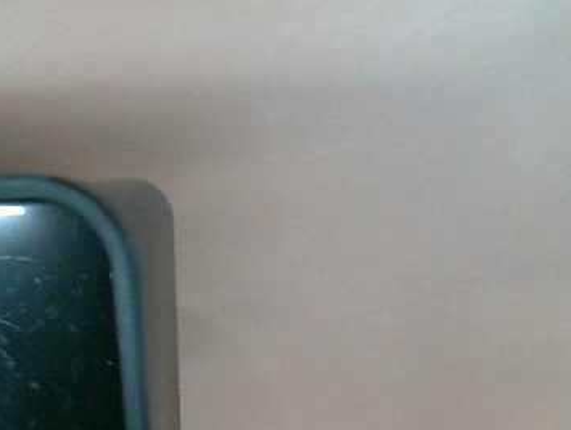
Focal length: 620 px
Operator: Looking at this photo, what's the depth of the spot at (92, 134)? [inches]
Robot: about 11.9 inches
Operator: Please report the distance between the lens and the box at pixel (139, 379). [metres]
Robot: about 0.119 metres
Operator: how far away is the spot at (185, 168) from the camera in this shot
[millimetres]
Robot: about 311 millimetres
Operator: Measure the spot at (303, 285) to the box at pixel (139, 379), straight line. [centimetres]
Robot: about 21.9 centimetres
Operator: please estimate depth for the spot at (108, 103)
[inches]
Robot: about 11.8 inches
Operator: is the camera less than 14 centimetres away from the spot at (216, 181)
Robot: no
